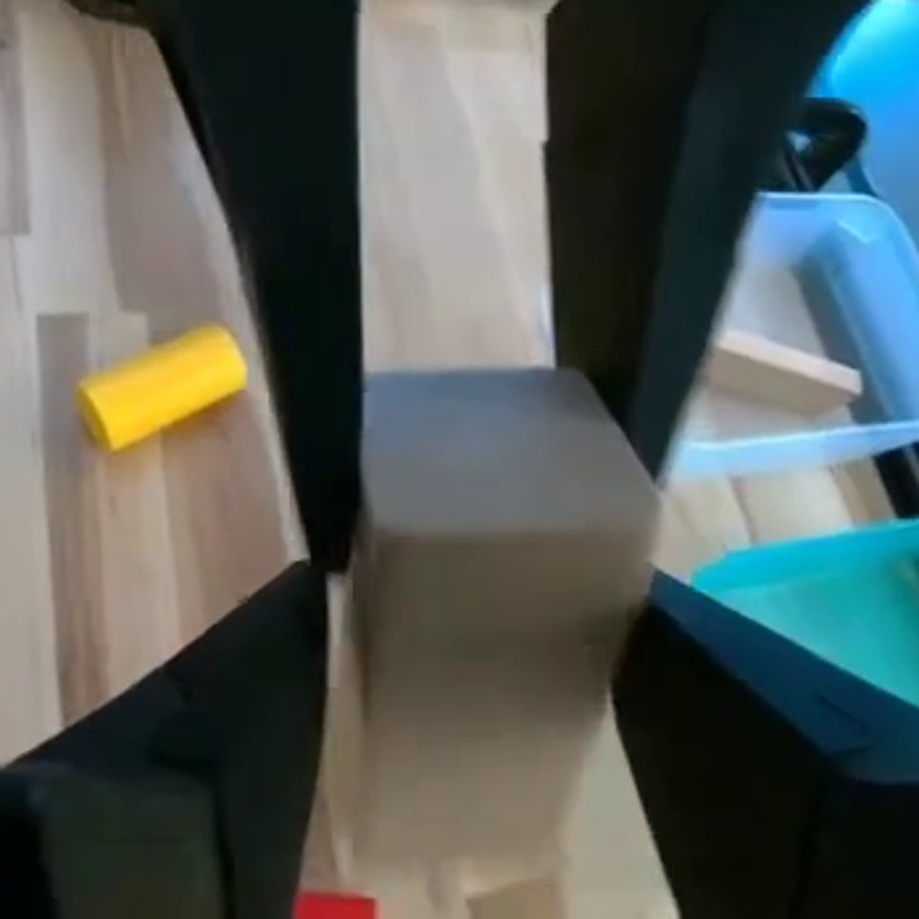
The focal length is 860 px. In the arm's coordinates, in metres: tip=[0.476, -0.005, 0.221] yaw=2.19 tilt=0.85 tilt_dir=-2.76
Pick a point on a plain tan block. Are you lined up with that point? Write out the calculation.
Plain tan block: at (498, 575)
Spot straight below the gripper: (475, 595)
Gap right in the picture ≈ -0.006 m, after correcting for the viewing angle (in raw pixels, the point is right of the landing spot)
Gap up in the picture ≈ -0.005 m, after correcting for the viewing angle (in raw pixels, the point is above the landing spot)
Picture right, in the arm's axes = (cos(yaw), sin(yaw)) = (cos(2.19), sin(2.19)) = (-0.580, 0.814)
Picture up, in the arm's axes = (-sin(yaw), cos(yaw)) = (-0.814, -0.580)
Move = gap right * picture right + gap up * picture up = -0.006 * (-0.580, 0.814) + (-0.005) * (-0.814, -0.580) = (0.008, -0.002) m
Goal = tip + move = (0.476, -0.005) + (0.008, -0.002) = (0.484, -0.007) m
Length of the move = sqrt(0.008^2 + (-0.002)^2) = 0.008 m
Lined up (within 0.02 m)? 0.008 < 0.02, so yes
